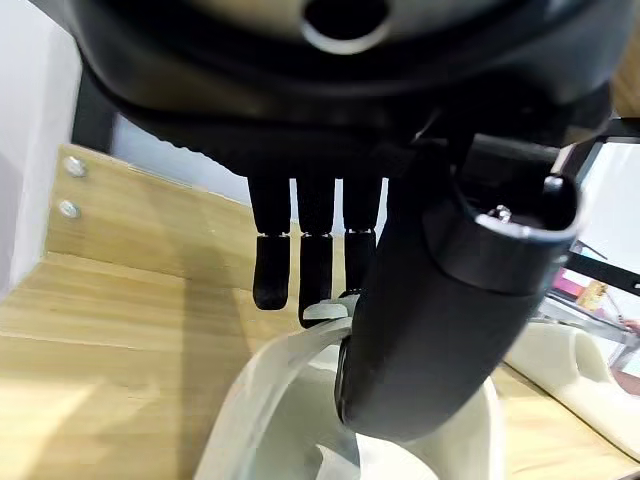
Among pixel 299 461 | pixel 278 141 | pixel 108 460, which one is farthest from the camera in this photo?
pixel 299 461

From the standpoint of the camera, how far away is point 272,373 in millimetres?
118

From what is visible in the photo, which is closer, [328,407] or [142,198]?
[328,407]

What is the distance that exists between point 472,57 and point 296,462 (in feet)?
0.50

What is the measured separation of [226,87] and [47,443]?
0.12m

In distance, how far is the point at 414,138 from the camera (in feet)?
0.19

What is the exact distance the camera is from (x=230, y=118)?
5.6 centimetres

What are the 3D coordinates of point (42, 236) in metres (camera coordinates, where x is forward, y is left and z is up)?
(0.204, 0.199, 0.011)

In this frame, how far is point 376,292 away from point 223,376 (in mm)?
124

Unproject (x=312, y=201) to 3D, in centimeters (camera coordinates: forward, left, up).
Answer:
(14.9, 1.1, 2.5)

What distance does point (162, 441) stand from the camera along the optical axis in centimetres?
10.8

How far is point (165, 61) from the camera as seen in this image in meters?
0.05

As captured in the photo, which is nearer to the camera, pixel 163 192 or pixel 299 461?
pixel 299 461

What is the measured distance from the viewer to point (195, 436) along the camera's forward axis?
11.6 centimetres

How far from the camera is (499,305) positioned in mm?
56

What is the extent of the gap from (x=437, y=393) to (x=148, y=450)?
3.86 inches

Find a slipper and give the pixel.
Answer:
[575,370]

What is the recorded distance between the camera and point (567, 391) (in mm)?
342
